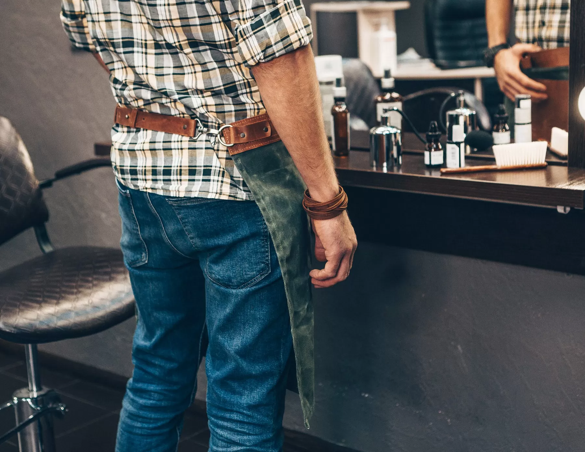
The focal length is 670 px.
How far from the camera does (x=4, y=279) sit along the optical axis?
178cm

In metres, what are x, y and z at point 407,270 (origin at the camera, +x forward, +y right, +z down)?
(1.69, 0.29, 0.11)

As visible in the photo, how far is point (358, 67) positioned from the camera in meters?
2.43

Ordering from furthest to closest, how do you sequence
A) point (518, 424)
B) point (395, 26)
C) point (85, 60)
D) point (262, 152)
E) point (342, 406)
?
1. point (395, 26)
2. point (85, 60)
3. point (342, 406)
4. point (518, 424)
5. point (262, 152)

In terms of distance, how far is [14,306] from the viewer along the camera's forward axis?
1594 millimetres

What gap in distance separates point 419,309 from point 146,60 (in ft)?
3.13

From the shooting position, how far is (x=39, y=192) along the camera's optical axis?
2.00m

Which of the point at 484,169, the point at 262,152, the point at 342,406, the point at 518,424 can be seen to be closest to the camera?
the point at 262,152

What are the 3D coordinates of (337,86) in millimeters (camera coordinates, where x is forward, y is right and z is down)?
(1691, 115, -353)

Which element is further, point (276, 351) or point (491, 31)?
point (491, 31)

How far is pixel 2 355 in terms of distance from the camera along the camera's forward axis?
8.82 feet

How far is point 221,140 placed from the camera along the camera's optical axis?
1082mm

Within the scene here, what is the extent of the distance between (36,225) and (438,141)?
126 centimetres

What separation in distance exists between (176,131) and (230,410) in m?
0.49

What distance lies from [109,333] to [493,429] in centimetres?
139

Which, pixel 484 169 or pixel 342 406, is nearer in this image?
pixel 484 169

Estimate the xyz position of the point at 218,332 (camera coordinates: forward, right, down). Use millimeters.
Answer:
(1151, -128, 183)

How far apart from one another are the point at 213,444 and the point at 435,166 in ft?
2.34

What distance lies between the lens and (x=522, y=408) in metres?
1.55

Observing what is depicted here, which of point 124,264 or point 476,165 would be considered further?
point 124,264

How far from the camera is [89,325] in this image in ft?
5.16

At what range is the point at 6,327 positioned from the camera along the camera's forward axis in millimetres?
1514

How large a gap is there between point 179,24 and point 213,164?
8.8 inches
